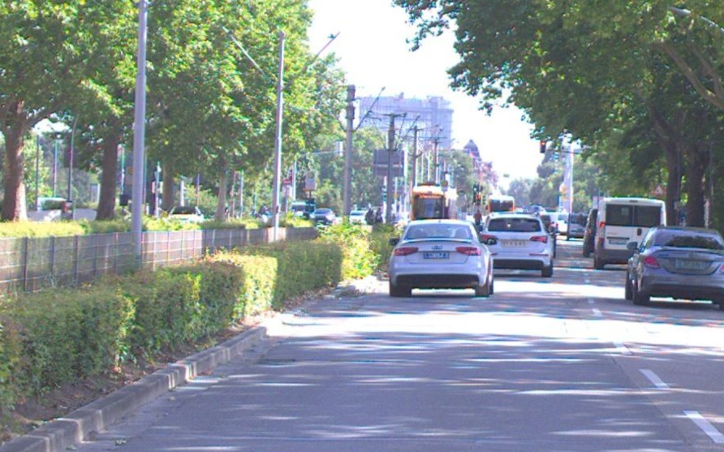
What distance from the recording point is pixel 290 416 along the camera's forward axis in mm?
21186

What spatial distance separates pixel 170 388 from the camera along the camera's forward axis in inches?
890

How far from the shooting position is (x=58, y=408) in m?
18.8

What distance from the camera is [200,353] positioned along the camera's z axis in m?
26.9

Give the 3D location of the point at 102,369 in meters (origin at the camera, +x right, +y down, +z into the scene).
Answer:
(-1.93, 1.06, 20.78)

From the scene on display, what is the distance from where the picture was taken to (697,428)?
67.3 feet

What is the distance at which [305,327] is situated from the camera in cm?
3645

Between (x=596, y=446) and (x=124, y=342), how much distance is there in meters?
4.27

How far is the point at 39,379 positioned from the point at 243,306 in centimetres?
1323

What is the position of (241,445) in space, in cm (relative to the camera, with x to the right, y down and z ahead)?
(-81, 146, 1873)

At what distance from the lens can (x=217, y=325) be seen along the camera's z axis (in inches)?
1105

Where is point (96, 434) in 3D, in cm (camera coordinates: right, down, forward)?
(-168, 132, 1780)

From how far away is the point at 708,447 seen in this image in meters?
18.9

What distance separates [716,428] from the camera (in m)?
20.4
